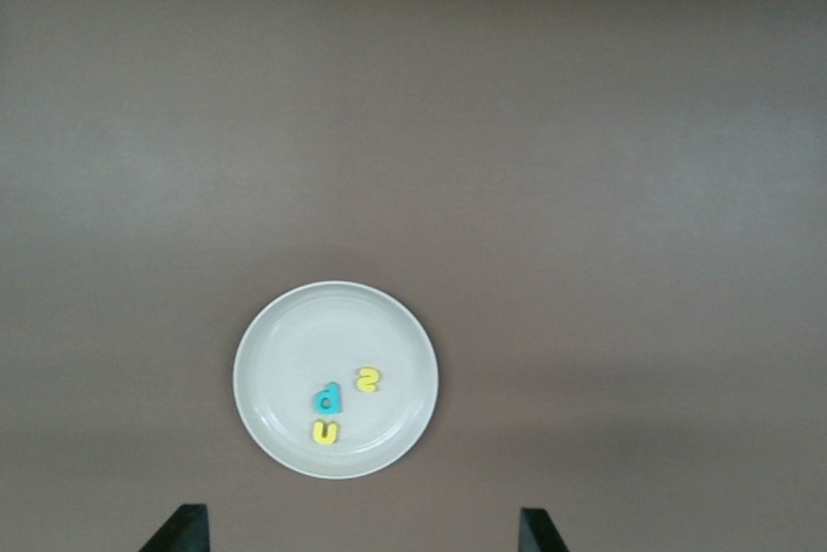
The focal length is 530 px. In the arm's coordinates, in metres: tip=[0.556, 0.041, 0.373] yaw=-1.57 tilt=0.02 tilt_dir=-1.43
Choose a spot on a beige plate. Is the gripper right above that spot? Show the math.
Beige plate: pixel (400, 327)
Going straight down, the gripper lands at: (382, 345)
Error right in the picture ~ 0.018 m
Error up in the picture ~ 0.019 m
Picture right, in the arm's axes = (cos(yaw), sin(yaw)) = (cos(-1.57), sin(-1.57)) = (0.001, -1.000)
Picture up, in the arm's axes = (-sin(yaw), cos(yaw)) = (1.000, 0.001)
Move = error right * picture right + error up * picture up = 0.018 * (0.001, -1.000) + 0.019 * (1.000, 0.001) = (0.019, -0.018) m
Target = tip + move = (0.556, 0.041) + (0.019, -0.018) = (0.575, 0.023) m
Length of the move = sqrt(0.019**2 + (-0.018)**2) = 0.026 m
Lined up (within 0.02 m)? 0.026 >= 0.02, so no
